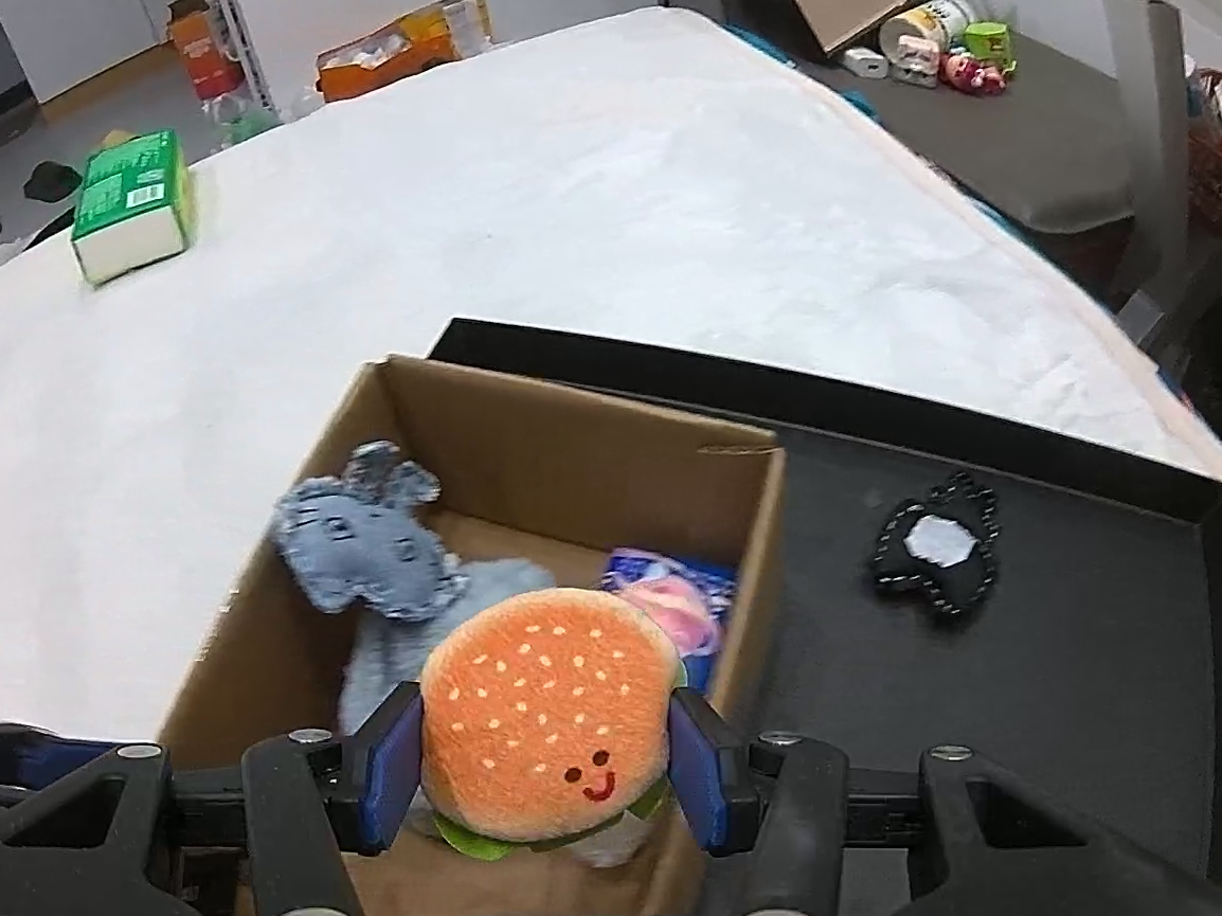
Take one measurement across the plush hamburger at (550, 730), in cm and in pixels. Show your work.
Real size ≈ 4.4 cm
Edges: (547, 589), (554, 841)
Apparent size = √((554 − 547)² + (841 − 589)²) = 252 px
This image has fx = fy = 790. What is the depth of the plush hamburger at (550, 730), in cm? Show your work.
Distance = focal length × real size / apparent size = 790 × 4.4 / 252 = 13.8 cm
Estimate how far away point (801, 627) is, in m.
0.313
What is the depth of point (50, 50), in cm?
190.9
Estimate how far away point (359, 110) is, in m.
0.653
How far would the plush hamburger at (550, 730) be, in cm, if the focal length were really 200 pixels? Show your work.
Distance = focal length × real size / apparent size = 200 × 4.4 / 252 = 3.5 cm
